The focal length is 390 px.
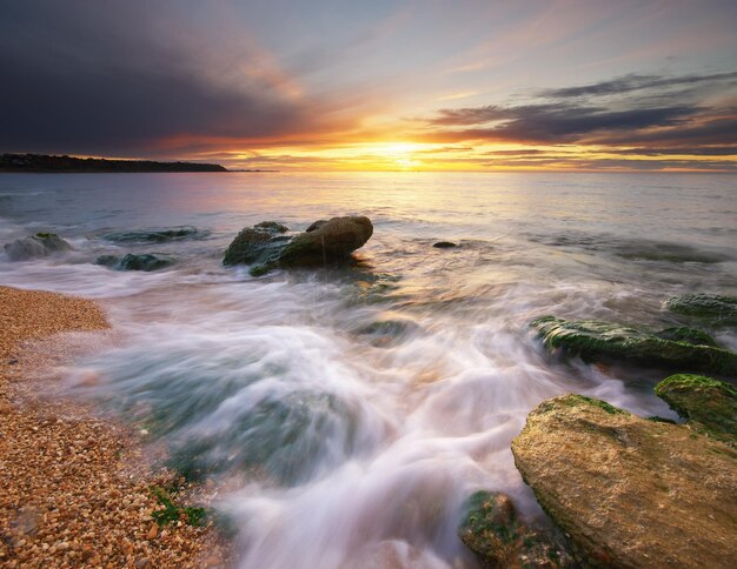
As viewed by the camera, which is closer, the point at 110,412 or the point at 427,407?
the point at 110,412

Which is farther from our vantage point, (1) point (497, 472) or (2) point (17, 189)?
(2) point (17, 189)

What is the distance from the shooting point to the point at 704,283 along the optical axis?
352 inches

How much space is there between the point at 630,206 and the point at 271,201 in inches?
1026

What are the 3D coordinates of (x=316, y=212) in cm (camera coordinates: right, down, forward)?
(-320, -442, 2367)

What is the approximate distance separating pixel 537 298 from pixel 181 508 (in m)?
7.11

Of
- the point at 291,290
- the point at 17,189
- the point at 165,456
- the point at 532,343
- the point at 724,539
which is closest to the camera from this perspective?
the point at 724,539

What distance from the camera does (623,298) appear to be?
7668 millimetres

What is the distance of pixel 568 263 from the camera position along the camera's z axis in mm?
10641

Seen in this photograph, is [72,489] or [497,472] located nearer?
[72,489]

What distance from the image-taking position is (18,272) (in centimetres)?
965

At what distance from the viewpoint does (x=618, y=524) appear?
202 cm

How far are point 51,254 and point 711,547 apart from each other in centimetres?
1478

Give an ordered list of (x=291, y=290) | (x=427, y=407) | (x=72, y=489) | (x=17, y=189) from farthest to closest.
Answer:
1. (x=17, y=189)
2. (x=291, y=290)
3. (x=427, y=407)
4. (x=72, y=489)

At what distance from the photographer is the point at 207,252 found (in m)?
12.5

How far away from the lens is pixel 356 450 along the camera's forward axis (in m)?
3.61

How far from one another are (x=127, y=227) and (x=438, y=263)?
1497 centimetres

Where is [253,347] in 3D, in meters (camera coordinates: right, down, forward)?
(-1.61, 0.89, 5.45)

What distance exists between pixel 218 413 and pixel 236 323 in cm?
280

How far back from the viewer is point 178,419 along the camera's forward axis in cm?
370

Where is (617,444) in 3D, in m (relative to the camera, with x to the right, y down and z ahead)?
(1.66, 1.07, 2.58)

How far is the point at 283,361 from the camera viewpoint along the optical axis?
5.03 metres

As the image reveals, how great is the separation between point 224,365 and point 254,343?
753mm
